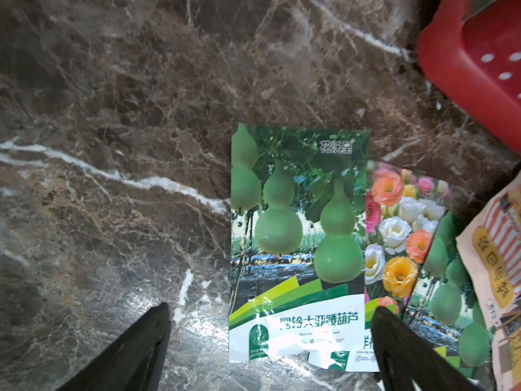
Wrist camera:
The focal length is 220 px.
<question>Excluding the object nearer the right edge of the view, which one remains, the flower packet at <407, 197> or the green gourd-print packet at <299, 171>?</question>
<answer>The green gourd-print packet</answer>
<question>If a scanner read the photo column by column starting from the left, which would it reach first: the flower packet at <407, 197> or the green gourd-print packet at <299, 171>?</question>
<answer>The green gourd-print packet</answer>
